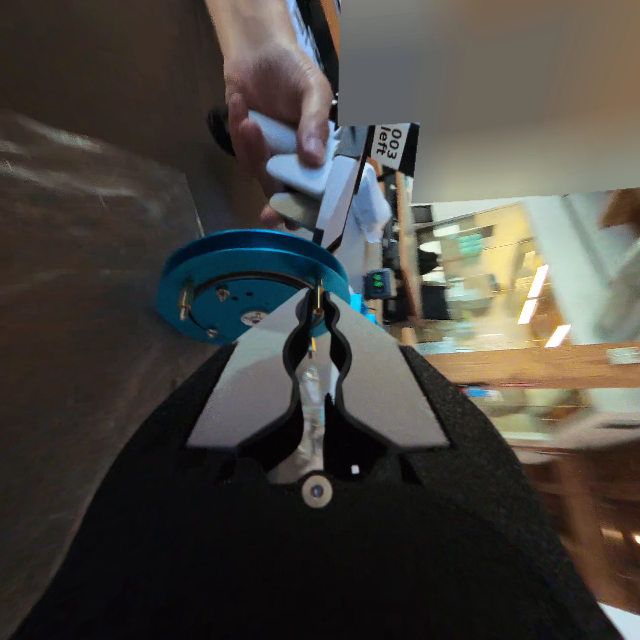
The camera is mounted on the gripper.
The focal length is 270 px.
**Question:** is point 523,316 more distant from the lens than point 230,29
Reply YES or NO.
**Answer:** YES

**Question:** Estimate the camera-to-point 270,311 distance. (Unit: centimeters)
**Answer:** approximately 17.0 centimeters

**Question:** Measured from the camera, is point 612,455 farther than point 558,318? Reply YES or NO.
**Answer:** YES

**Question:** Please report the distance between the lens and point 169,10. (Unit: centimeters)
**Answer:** approximately 22.1 centimeters

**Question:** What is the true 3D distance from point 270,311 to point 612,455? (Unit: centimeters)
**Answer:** approximately 749.0 centimeters

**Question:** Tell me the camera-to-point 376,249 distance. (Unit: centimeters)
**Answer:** approximately 86.6 centimeters

